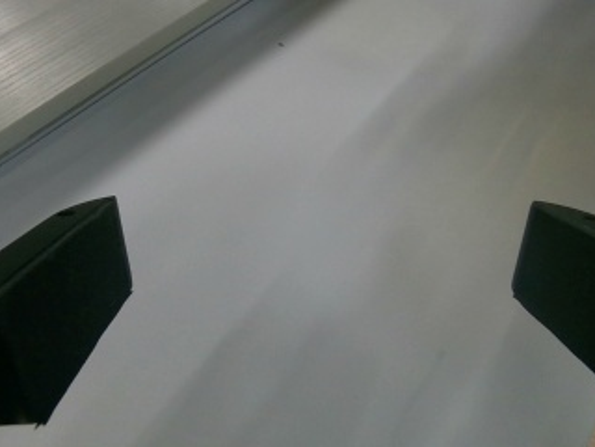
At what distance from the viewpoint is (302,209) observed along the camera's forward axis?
0.16 metres

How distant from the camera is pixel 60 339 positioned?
70 millimetres

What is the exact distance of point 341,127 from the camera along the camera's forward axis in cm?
18.4

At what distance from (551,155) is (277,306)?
0.439 ft

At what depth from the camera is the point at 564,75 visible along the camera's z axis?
0.658 feet

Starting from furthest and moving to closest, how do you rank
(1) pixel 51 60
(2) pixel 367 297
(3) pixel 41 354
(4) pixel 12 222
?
(1) pixel 51 60, (4) pixel 12 222, (2) pixel 367 297, (3) pixel 41 354

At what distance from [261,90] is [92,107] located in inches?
3.29

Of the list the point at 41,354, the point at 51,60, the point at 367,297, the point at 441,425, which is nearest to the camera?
the point at 41,354

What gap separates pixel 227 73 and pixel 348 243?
0.379ft

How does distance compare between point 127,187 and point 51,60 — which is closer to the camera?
point 127,187

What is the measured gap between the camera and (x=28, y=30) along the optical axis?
0.686ft

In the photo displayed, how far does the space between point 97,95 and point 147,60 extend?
3.2cm

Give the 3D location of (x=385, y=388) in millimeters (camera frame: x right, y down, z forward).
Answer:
(27, 51, 124)

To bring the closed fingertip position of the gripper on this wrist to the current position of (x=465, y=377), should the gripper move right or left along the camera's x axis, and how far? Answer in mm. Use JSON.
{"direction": "right", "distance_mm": 43}

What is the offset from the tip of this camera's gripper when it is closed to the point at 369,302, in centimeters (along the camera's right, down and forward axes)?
(1.6, 2.1, 2.6)

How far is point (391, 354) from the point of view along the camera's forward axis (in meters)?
0.13

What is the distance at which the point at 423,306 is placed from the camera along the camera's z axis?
0.14m

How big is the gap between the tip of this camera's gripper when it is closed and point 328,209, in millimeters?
50

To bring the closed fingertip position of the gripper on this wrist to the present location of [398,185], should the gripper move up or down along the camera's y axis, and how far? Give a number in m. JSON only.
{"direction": "up", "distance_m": 0.022}

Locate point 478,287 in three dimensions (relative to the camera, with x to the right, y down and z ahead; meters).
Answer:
(0.063, 0.022, 0.141)

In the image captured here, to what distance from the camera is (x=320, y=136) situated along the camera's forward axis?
18.2cm

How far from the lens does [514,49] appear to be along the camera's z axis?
8.35 inches

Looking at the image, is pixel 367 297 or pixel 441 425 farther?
pixel 367 297

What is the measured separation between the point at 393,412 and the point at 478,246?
6.8cm

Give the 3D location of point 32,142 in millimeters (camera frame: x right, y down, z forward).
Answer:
(-122, -37, 182)

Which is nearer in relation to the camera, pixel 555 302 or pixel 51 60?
pixel 555 302

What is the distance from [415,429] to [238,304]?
2.64 inches
